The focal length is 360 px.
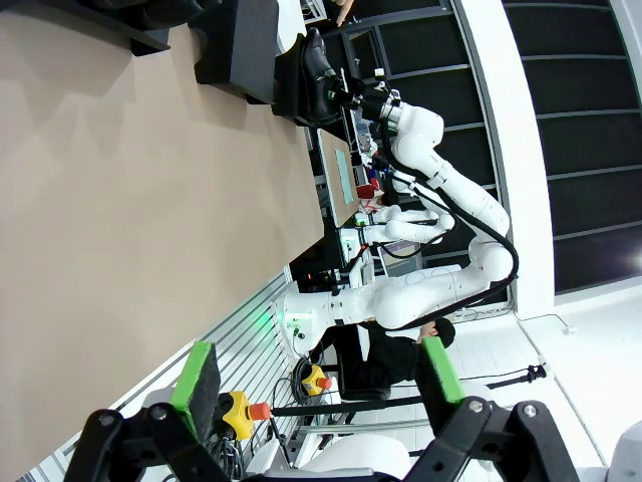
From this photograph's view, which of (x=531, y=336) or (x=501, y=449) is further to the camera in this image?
(x=531, y=336)

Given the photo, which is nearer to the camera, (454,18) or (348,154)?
(348,154)

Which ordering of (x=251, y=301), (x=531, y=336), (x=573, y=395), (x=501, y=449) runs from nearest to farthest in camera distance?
(x=501, y=449) → (x=251, y=301) → (x=573, y=395) → (x=531, y=336)

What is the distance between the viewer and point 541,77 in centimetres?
341.8

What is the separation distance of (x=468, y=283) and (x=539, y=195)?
11.475ft

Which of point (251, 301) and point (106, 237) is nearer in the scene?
point (106, 237)

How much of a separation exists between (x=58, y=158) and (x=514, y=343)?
3.936 m

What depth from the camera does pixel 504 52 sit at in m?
3.499

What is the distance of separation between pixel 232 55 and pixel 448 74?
14.080 feet

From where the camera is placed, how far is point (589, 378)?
2425mm

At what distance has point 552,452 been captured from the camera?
8.0 centimetres

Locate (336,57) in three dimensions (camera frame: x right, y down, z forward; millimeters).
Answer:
(216, -2534, 4444)

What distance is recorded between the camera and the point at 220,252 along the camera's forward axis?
22.07 inches

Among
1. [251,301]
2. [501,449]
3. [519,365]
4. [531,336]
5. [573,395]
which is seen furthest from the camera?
[531,336]

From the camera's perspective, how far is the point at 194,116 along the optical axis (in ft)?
1.743

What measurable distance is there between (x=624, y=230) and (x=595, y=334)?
1555 mm

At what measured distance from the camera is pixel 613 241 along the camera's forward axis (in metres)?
3.493

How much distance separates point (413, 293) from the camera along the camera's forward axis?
967 mm

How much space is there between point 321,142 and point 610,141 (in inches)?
149.79

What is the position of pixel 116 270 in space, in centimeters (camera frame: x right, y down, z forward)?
(-21.2, 2.5, 33.8)

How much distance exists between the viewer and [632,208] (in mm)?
3331

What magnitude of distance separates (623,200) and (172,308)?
4954 millimetres

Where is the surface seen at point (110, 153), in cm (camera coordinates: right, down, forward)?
(-23.1, -10.3, 34.6)
